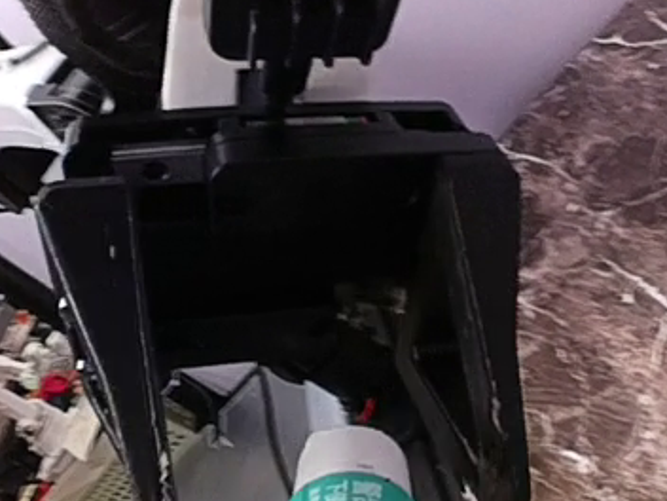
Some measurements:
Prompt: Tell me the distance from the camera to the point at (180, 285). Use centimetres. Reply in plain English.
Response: It's 16.6 centimetres away.

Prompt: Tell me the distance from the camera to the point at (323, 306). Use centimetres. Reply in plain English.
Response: It's 17.8 centimetres away.

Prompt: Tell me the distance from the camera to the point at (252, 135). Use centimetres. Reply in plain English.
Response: It's 14.6 centimetres away.

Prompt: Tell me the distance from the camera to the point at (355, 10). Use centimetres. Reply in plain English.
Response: It's 11.7 centimetres away.

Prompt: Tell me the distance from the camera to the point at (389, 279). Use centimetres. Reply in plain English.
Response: It's 17.8 centimetres away.

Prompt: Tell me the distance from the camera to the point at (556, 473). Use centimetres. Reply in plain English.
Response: It's 37.2 centimetres away.

